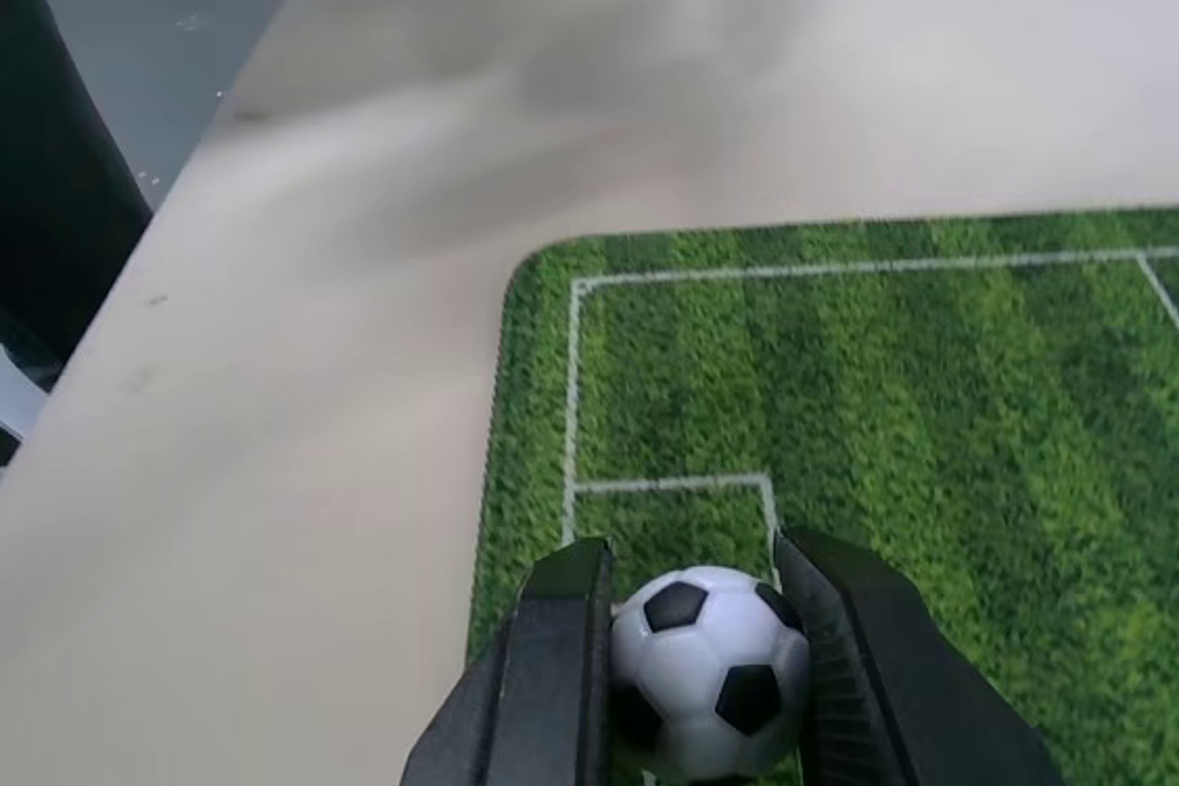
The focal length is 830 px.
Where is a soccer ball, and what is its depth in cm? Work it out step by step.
Position in the image: (707, 672)
Edge pixels: (710, 567), (710, 780)
Span in pixels = 780 - 567 = 213 px
Real span ≈ 2.2 cm
Depth = focal length * real span / span in pixels = 830 * 2.2 / 213 = 8.6 cm
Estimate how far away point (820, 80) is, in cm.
20.2
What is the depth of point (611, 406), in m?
0.139
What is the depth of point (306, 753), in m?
0.113
